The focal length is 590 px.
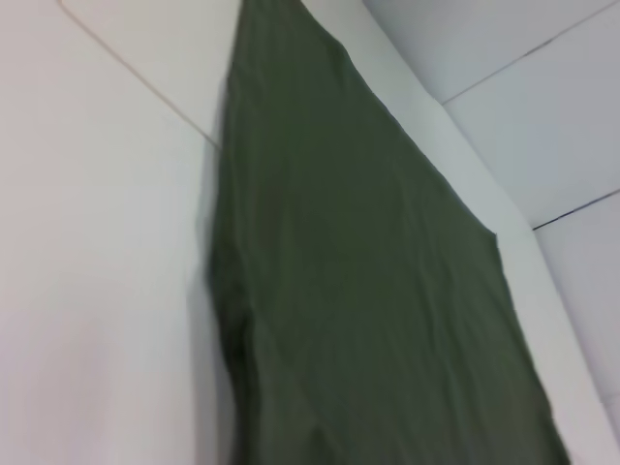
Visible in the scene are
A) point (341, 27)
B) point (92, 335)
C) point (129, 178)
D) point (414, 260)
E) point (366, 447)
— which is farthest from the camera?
point (341, 27)

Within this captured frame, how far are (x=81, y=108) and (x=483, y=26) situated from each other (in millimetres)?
793

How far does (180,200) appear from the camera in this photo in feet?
0.984

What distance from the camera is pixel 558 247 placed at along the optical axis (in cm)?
118.1

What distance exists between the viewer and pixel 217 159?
348mm

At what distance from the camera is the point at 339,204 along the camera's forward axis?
45.3 cm

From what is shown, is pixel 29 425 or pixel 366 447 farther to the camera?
pixel 366 447

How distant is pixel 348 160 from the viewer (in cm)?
51.1

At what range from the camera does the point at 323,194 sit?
436 millimetres

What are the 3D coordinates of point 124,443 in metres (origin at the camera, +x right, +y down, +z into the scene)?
(-0.063, 0.073, 0.209)

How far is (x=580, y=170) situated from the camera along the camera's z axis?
1121 mm

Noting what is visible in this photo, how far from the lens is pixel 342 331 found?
1.212 ft

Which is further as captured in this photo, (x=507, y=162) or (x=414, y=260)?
(x=507, y=162)

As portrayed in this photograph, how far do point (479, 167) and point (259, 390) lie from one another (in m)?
0.872

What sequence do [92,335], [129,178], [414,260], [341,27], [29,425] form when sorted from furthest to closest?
[341,27] > [414,260] > [129,178] > [92,335] > [29,425]

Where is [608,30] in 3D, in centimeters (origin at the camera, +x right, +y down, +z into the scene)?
(47.1, -31.8, 91.8)

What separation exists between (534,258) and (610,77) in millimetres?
330

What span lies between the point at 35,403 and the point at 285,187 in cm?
23.2

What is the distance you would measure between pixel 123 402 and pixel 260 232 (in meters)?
0.143

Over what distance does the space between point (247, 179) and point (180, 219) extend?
0.072m

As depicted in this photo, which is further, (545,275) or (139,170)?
(545,275)

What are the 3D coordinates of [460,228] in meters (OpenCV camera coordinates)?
(0.192, -0.010, 0.722)

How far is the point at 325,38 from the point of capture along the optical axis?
599 millimetres
